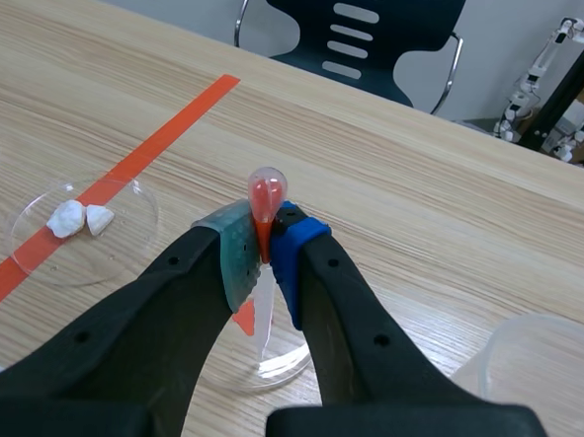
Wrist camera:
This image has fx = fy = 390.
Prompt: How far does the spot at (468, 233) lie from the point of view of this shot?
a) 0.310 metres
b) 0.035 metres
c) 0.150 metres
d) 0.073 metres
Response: a

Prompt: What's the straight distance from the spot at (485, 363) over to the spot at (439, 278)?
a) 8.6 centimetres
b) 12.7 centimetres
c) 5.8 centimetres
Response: b

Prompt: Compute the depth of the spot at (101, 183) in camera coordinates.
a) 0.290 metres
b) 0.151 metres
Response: a

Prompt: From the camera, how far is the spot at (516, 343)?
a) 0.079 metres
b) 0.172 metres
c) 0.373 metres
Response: b

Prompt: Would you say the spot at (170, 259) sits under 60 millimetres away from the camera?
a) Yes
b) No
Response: b

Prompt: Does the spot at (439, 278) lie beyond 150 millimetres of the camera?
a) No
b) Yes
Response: b

